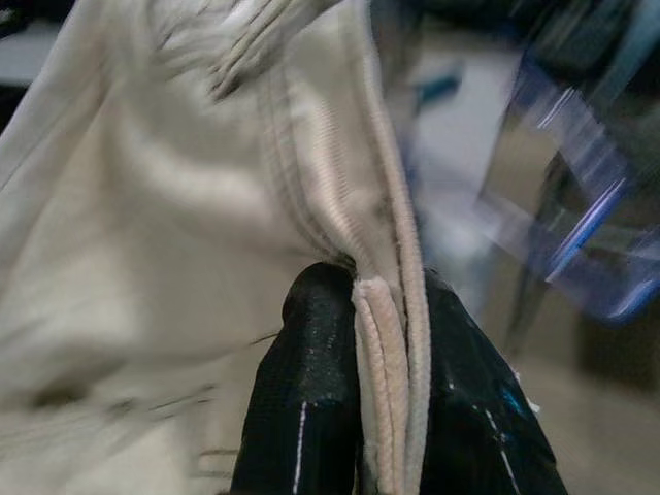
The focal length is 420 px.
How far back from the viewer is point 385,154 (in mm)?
73

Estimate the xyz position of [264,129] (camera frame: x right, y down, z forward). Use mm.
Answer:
(-15, -27, 93)

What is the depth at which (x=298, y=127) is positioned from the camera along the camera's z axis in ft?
0.28

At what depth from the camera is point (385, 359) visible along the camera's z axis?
0.197 ft

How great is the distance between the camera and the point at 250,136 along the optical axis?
96 millimetres

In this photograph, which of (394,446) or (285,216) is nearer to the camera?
(394,446)

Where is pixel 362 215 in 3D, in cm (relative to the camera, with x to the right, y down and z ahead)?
(0.5, -0.6, 7.3)

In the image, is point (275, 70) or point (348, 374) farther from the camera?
point (275, 70)

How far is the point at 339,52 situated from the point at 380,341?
56mm

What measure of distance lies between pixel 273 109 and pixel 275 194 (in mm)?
19

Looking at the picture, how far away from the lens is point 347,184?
2.96 inches

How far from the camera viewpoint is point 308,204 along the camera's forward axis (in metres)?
0.08

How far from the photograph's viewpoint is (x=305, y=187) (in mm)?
80

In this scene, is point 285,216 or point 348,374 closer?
point 348,374

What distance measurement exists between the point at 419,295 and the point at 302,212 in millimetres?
30

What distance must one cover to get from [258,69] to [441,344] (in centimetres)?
7.5

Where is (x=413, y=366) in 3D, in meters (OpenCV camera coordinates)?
(0.012, 0.017, 0.060)

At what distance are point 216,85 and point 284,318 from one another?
6.6 cm

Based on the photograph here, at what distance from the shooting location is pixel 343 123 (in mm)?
79

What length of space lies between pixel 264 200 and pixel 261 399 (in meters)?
0.05

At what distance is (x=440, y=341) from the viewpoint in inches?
2.37
